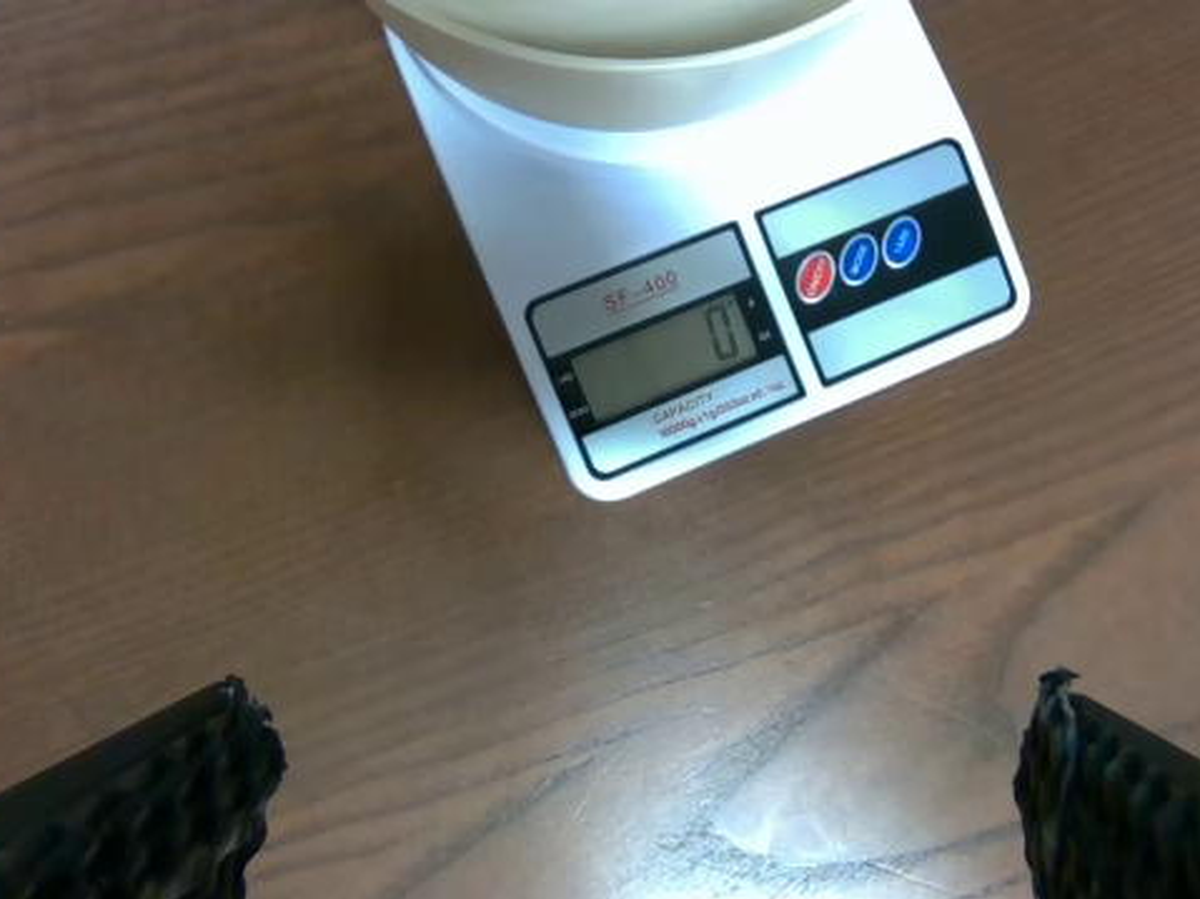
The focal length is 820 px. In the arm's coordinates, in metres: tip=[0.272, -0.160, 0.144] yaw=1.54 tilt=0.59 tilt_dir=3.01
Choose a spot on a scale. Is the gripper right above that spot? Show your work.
Scale: pixel (750, 261)
Spot straight below the gripper: (611, 630)
Gap right in the picture ≈ 0.038 m
Gap up in the picture ≈ 0.107 m
Picture right, in the arm's axes = (cos(yaw), sin(yaw)) = (cos(1.54), sin(1.54)) = (0.031, 1.000)
Picture up, in the arm's axes = (-sin(yaw), cos(yaw)) = (-1.000, 0.031)
Move = gap right × picture right + gap up × picture up = 0.038 × (0.031, 1.000) + 0.107 × (-1.000, 0.031) = (-0.106, 0.041) m
Goal = tip + move = (0.272, -0.160) + (-0.106, 0.041) = (0.166, -0.119) m
Distance to move = √((-0.106)² + 0.041²) = 0.114 m
Lined up (within 0.02 m)? 0.114 ≥ 0.02, so no
